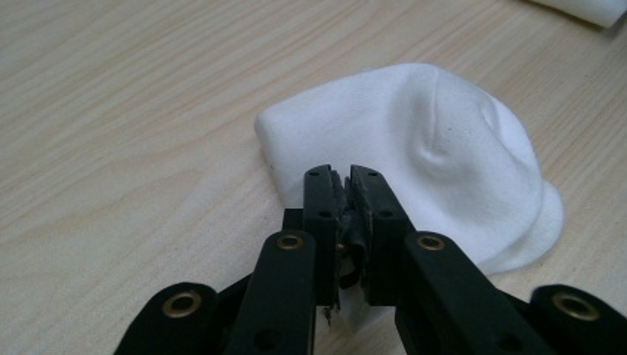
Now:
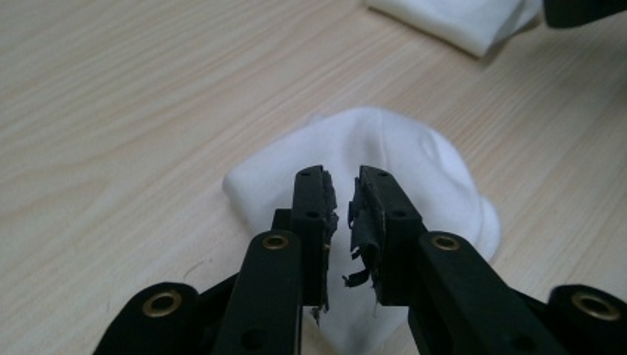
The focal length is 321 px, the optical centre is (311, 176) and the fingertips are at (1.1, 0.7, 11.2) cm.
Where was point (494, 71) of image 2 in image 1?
[622, 43]
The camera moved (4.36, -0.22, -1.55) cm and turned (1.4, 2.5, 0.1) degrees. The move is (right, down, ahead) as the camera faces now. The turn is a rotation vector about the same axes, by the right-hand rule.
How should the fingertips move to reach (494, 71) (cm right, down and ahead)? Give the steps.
Same point in image 1: (622, 43)
Lens distortion: small
Without the rotation = (622, 43) rotated by (-1.4, -2.5, -0.1) degrees = (593, 57)
Disparity in x = 593 - 494 = 99 px
Pixels from centre = 593 - 311 = 282 px
Depth = (focal length * move right - pixels from centre * move ahead) / disparity = (321 * 4.36 - 282 * (-1.55)) / 99 = (1399.56 - (-437.1)) / 99 = 1836.66 / 99 = 18.6 cm
Right of the camera ~ 10.7 cm
Down from the camera ~ -6.2 cm
From the fingertips = (right, down, depth) - fingertips = (10.7, -6.2, 18.6) - (1.1, 0.7, 11.2) = (9.6, -6.9, 7.4) cm
Between the fingers? no
